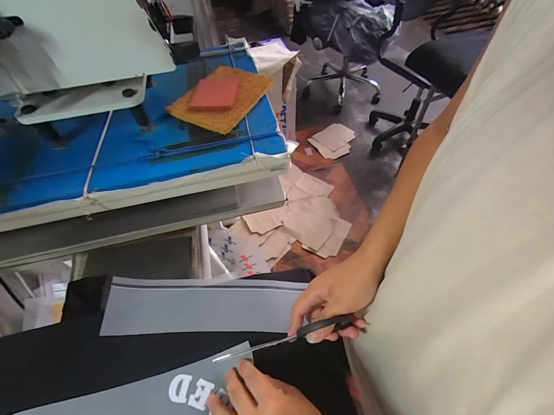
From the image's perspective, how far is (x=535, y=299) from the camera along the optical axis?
162mm

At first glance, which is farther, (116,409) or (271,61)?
(271,61)

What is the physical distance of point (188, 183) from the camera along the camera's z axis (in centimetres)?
44.3

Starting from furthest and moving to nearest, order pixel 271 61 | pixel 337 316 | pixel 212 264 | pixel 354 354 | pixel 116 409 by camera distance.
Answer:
pixel 271 61 → pixel 212 264 → pixel 354 354 → pixel 116 409 → pixel 337 316

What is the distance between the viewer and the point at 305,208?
5.415 ft

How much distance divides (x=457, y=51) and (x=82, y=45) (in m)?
1.225

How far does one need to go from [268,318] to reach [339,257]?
1.118m

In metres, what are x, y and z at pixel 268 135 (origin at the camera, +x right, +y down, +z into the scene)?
(-0.015, -0.121, 0.462)

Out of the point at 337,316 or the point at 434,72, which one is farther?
the point at 434,72

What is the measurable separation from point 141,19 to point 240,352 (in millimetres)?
461

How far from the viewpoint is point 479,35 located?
3.437ft

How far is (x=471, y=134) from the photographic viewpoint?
201 mm

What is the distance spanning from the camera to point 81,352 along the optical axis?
38.2 centimetres

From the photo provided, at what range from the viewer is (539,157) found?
15.4 cm

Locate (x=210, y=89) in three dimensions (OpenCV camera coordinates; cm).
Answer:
(-12.6, -22.4, 52.2)

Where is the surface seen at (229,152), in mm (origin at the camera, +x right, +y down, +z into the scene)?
(-76, -88, 441)

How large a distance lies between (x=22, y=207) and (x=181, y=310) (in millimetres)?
280

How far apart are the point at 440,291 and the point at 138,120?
492mm

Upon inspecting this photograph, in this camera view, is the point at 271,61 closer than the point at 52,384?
No

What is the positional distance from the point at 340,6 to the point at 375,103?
32.86 inches

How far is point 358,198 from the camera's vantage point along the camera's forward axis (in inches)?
67.46

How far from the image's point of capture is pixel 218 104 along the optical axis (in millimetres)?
497

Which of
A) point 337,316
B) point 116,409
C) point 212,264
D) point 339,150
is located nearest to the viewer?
point 337,316
